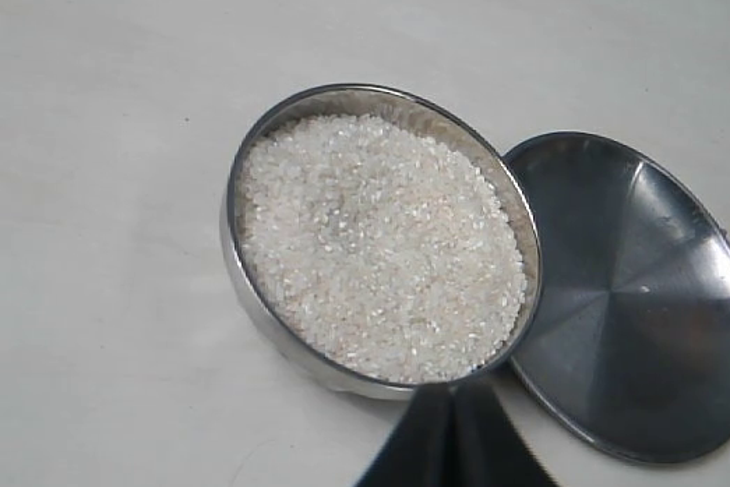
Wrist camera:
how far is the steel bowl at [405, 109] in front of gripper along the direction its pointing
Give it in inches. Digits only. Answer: 8.5
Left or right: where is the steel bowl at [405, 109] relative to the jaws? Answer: left
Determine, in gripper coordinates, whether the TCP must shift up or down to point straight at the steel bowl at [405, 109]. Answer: up
